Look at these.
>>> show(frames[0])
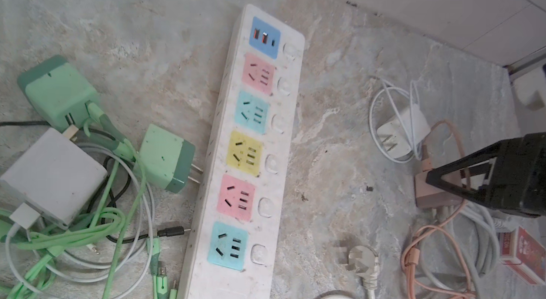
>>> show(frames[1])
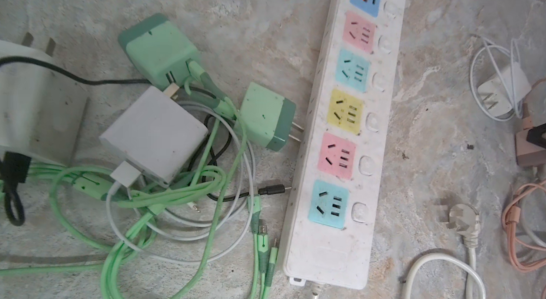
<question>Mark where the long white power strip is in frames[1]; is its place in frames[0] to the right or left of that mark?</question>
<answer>left</answer>
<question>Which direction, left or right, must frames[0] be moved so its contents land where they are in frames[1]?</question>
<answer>right</answer>
